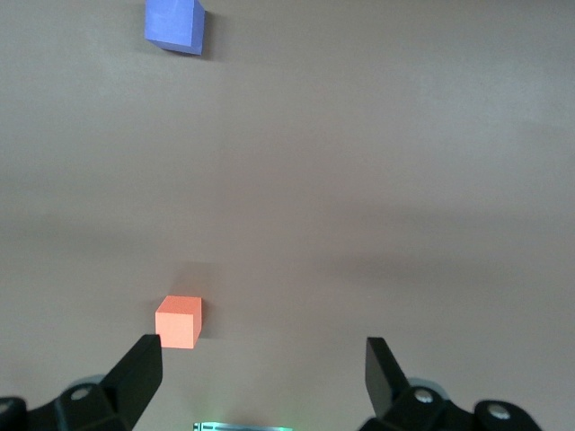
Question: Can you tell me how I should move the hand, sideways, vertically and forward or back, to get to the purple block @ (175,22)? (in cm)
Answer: left: 13.2 centimetres / up: 27.4 centimetres / forward: 31.1 centimetres

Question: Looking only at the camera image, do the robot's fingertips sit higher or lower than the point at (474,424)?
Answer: higher

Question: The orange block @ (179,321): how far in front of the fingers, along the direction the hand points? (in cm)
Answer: 37.5 centimetres

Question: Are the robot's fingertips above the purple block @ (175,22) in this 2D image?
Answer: no

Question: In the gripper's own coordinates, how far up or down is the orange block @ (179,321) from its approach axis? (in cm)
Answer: down: 15.2 centimetres

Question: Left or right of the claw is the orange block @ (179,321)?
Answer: left

